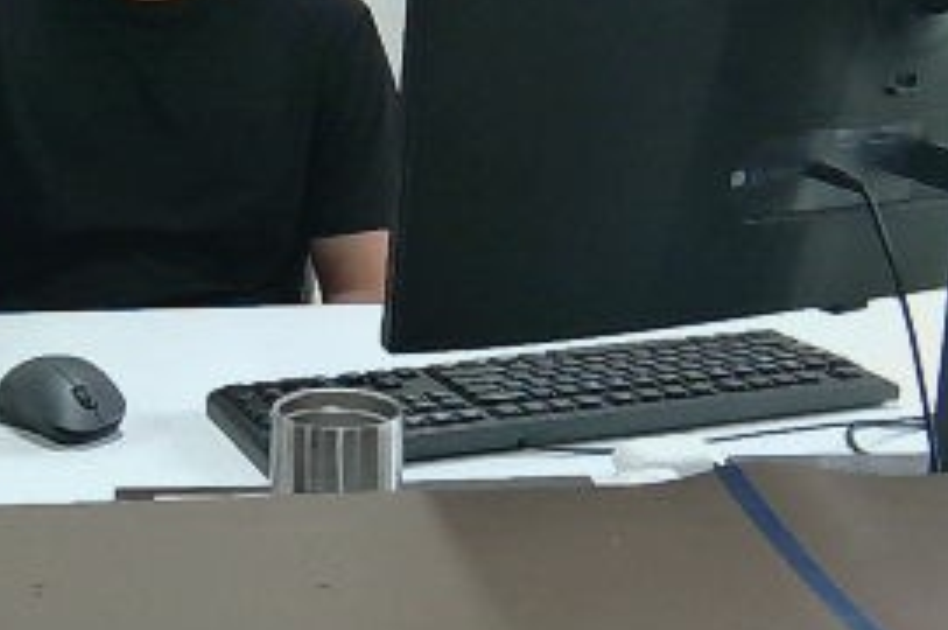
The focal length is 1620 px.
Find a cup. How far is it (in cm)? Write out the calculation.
Location: (334, 439)
Edges: (271, 441), (400, 441)
Size in the image = 400 - 271 = 129 px
True size ≈ 5.6 cm
Distance from the camera = focal length · true size / size in the image = 1620 · 5.6 / 129 = 70.3 cm
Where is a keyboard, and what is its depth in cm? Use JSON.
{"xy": [575, 393], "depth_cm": 104.9}
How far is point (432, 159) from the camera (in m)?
0.694
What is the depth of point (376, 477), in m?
0.687
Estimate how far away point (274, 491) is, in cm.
70.2
